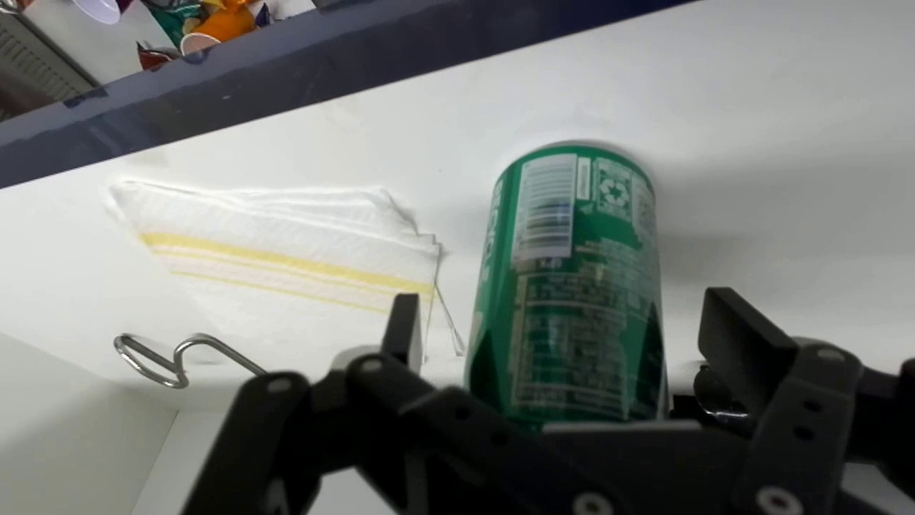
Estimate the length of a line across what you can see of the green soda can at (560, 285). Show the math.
Actual size ≈ 5.4 cm
Edge pixels: (476, 290), (660, 280)
Apparent size = √((660 − 476)² + (290 − 280)²) = 184 px
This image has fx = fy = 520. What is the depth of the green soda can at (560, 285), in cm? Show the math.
Distance = focal length × actual size / apparent size = 520 × 5.4 / 184 = 15.3 cm
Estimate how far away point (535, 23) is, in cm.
14.6
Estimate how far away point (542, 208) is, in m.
0.16
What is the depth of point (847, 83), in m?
0.14
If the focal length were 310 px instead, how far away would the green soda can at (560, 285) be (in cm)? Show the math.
Distance = focal length × actual size / apparent size = 310 × 5.4 / 184 = 9.1 cm
